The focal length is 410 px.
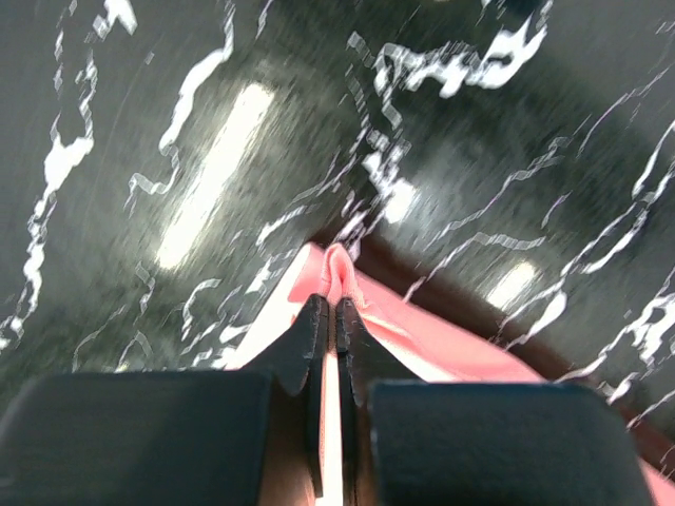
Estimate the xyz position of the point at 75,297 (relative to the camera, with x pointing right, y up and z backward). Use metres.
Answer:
(-0.135, -0.021, -0.208)

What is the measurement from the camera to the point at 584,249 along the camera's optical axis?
193 millimetres

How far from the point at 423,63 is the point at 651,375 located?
20.4 cm

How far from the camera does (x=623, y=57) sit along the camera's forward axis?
161 millimetres

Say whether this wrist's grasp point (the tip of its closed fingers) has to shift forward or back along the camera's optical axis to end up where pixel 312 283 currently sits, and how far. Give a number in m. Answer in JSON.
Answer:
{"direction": "forward", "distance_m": 0.042}

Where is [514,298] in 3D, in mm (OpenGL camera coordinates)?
(87, -21, -203)

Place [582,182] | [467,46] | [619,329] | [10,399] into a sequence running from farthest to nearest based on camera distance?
[619,329], [582,182], [467,46], [10,399]

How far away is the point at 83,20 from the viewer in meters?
0.159

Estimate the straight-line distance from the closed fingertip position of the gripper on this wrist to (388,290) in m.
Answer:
0.060

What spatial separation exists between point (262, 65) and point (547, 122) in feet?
0.395

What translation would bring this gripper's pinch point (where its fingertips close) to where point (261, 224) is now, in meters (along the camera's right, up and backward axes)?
(-0.034, 0.035, -0.042)

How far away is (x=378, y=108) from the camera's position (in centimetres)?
17.0

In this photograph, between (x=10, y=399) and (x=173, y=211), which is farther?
(x=173, y=211)

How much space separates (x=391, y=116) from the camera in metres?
0.171

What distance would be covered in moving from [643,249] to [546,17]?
115mm

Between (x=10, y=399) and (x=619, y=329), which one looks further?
(x=619, y=329)

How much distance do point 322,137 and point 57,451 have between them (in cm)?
15.9

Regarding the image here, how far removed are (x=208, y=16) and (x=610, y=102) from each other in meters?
0.165

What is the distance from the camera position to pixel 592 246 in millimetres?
192

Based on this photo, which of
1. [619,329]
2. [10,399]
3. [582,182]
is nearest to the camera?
[10,399]

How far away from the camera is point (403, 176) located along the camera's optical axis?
181 mm

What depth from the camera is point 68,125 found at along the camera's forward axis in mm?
175

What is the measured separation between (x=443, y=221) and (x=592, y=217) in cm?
6.8

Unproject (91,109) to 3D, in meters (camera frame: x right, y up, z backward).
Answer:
(-0.105, 0.062, -0.172)

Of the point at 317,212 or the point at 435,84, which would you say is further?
the point at 317,212

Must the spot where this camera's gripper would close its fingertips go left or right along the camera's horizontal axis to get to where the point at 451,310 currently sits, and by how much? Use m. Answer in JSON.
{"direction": "right", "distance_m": 0.059}

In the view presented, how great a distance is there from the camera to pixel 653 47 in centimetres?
15.9
